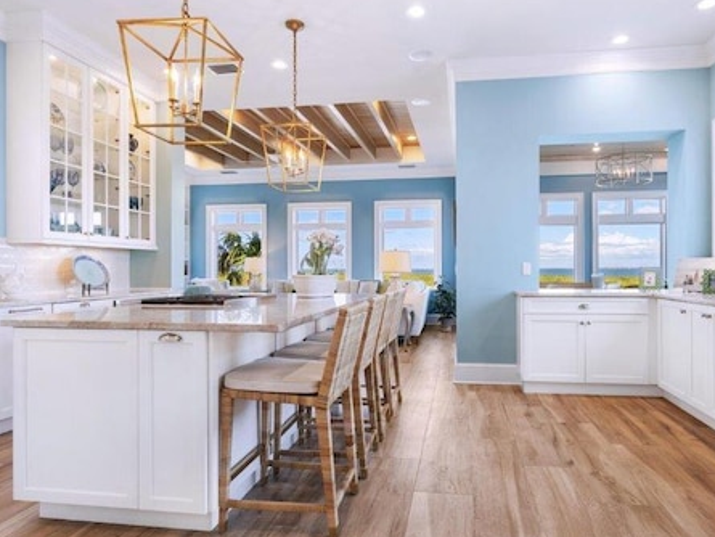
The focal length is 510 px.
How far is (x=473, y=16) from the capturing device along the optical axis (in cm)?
381

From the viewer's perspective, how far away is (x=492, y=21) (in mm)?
3876

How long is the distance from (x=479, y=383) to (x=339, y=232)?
570 cm

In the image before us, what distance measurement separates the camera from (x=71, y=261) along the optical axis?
4.77 m

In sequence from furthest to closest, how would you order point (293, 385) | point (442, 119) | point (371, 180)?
point (371, 180), point (442, 119), point (293, 385)

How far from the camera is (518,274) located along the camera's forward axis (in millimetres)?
4513

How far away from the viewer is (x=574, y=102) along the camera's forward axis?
4432mm

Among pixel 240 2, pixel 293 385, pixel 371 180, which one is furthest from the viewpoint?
pixel 371 180

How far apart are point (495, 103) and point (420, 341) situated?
12.5 ft

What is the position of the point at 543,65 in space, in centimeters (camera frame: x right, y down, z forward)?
(165, -178, 444)

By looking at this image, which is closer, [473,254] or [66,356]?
[66,356]

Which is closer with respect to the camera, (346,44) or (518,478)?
(518,478)

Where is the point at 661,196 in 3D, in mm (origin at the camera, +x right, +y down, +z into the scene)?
(4944, -1161, 8000)

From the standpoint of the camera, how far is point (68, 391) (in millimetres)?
2123

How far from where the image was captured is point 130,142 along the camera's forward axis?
5.15 meters

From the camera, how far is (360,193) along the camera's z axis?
31.7ft

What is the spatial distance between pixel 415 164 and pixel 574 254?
3.09 m

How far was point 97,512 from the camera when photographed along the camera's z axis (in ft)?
7.07

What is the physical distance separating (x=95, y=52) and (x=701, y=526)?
5.29 meters

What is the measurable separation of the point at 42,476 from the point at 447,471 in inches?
70.2

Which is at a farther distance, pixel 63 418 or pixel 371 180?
pixel 371 180

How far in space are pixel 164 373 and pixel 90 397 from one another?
33cm

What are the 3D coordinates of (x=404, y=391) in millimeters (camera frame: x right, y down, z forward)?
(412, 1061, 4378)
